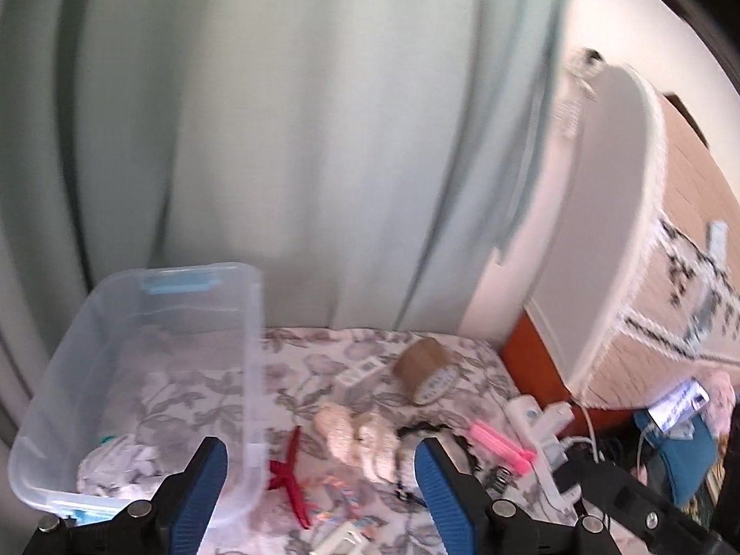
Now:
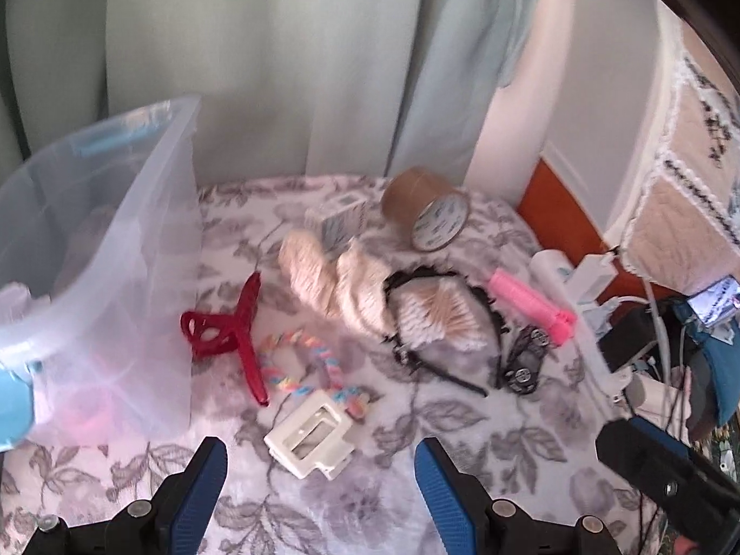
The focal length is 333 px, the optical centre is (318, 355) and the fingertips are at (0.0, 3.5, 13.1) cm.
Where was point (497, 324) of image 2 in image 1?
[473, 465]
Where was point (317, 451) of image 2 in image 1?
out of view
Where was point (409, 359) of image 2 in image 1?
[406, 497]
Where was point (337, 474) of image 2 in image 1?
out of view
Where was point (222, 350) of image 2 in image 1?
[274, 486]
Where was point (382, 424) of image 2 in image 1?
[386, 542]
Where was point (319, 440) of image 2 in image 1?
[345, 553]
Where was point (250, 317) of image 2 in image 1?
[294, 462]
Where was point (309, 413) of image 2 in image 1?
[340, 537]
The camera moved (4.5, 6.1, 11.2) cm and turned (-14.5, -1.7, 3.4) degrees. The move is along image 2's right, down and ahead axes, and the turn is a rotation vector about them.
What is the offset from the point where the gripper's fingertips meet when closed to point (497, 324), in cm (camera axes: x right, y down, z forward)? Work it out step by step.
Match in image 1: (473, 465)
Lens distortion: too large to triangulate
Estimated depth: about 28.0 cm
Right of the camera: about 16.8 cm
Down from the camera: about -2.9 cm
From the fingertips = (right, down, depth) - fingertips = (16.8, -2.9, 28.0) - (0.0, 3.5, 13.1) = (16.8, -6.4, 14.9) cm
Between the fingers? no
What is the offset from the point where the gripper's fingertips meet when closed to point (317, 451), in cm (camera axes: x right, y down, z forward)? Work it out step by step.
Match in image 1: out of view, so can't triangulate
Estimated depth: about 21.2 cm
Right of the camera: about -0.1 cm
Down from the camera: about 6.3 cm
From the fingertips = (right, down, depth) - fingertips = (-0.1, 6.3, 21.2) - (0.0, 3.5, 13.1) = (-0.1, 2.8, 8.1) cm
Between the fingers? no
